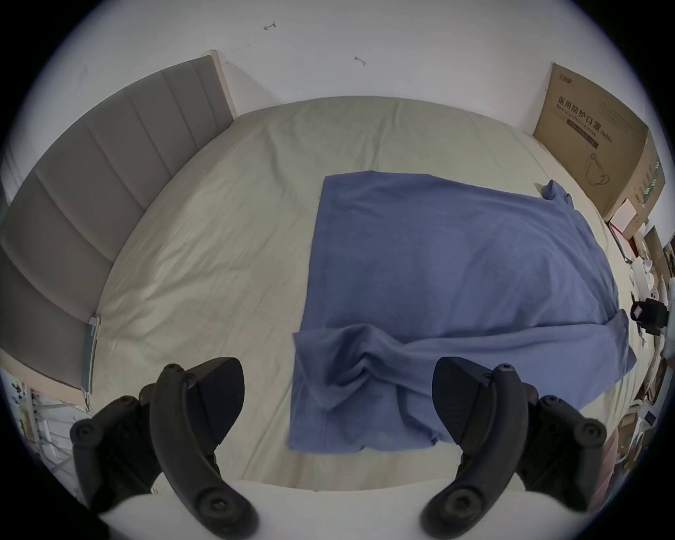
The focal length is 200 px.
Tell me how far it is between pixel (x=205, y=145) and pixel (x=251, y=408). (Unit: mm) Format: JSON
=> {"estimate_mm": 794}
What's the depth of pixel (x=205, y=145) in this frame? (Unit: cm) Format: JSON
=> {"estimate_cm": 52.0}
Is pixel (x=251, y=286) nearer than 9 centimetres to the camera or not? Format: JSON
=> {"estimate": false}
